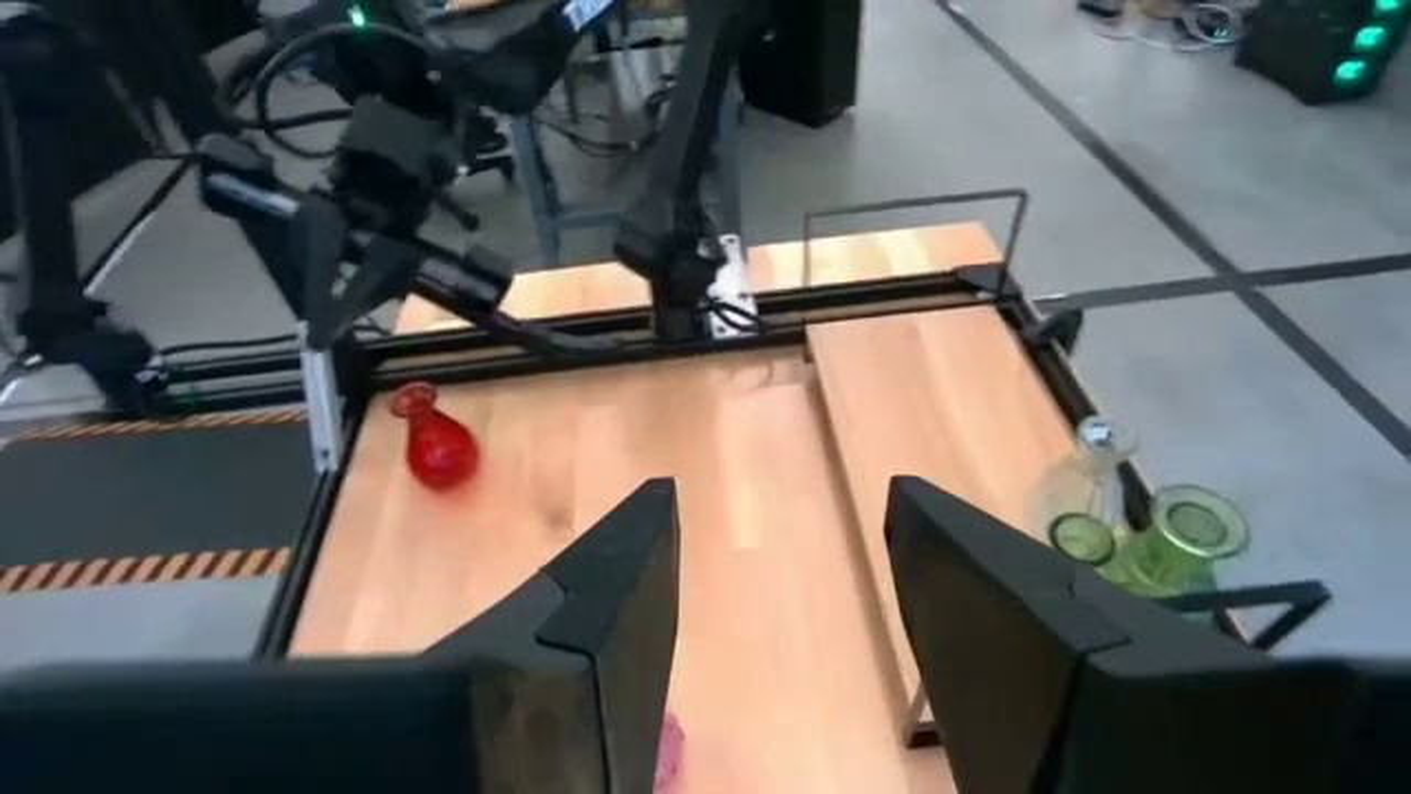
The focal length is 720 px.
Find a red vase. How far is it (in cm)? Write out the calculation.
Pixel: (444, 451)
Endpoints: (395, 395), (463, 479)
Span in pixels = √((463 − 395)² + (479 − 395)²) = 108 px
Actual span ≈ 10.1 cm
Depth = focal length × actual span ÷ span in pixels = 720 × 10.1 ÷ 108 = 67.3 cm
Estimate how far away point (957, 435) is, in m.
0.632
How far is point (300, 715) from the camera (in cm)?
3.5
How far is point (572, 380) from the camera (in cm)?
78.5
